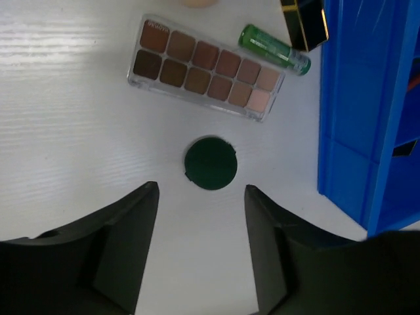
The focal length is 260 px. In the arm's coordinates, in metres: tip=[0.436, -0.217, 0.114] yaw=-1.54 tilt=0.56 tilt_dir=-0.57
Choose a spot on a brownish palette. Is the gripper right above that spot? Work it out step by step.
Brownish palette: pixel (206, 69)
Where the gripper would land: (167, 136)
Offset right in the picture: about 0.034 m
Offset up in the picture: about 0.057 m
Picture right, in the arm's axes = (cos(yaw), sin(yaw)) = (cos(-1.54), sin(-1.54)) = (0.031, -1.000)
Picture up, in the arm's axes = (-sin(yaw), cos(yaw)) = (1.000, 0.031)
Move = offset right * picture right + offset up * picture up = 0.034 * (0.031, -1.000) + 0.057 * (1.000, 0.031) = (0.058, -0.032) m
Goal = tip + move = (0.436, -0.217) + (0.058, -0.032) = (0.494, -0.249) m
Length of the move = sqrt(0.058^2 + (-0.032)^2) = 0.066 m
Lined up (within 0.02 m)? 0.066 >= 0.02, so no
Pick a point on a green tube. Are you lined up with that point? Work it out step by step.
Green tube: pixel (274, 49)
Where the gripper would land: (167, 136)
Offset right in the picture: about 0.089 m
Offset up in the picture: about 0.072 m
Picture right, in the arm's axes = (cos(yaw), sin(yaw)) = (cos(-1.54), sin(-1.54)) = (0.031, -1.000)
Picture up, in the arm's axes = (-sin(yaw), cos(yaw)) = (1.000, 0.031)
Move = offset right * picture right + offset up * picture up = 0.089 * (0.031, -1.000) + 0.072 * (1.000, 0.031) = (0.075, -0.087) m
Goal = tip + move = (0.436, -0.217) + (0.075, -0.087) = (0.511, -0.304) m
Length of the move = sqrt(0.075^2 + (-0.087)^2) = 0.115 m
Lined up (within 0.02 m)? 0.115 >= 0.02, so no
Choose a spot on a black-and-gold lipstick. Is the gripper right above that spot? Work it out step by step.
Black-and-gold lipstick: pixel (305, 23)
Where the gripper would land: (167, 136)
Offset right in the picture: about 0.111 m
Offset up in the picture: about 0.093 m
Picture right, in the arm's axes = (cos(yaw), sin(yaw)) = (cos(-1.54), sin(-1.54)) = (0.031, -1.000)
Picture up, in the arm's axes = (-sin(yaw), cos(yaw)) = (1.000, 0.031)
Move = offset right * picture right + offset up * picture up = 0.111 * (0.031, -1.000) + 0.093 * (1.000, 0.031) = (0.096, -0.108) m
Goal = tip + move = (0.436, -0.217) + (0.096, -0.108) = (0.532, -0.325) m
Length of the move = sqrt(0.096^2 + (-0.108)^2) = 0.144 m
Lined up (within 0.02 m)? 0.144 >= 0.02, so no
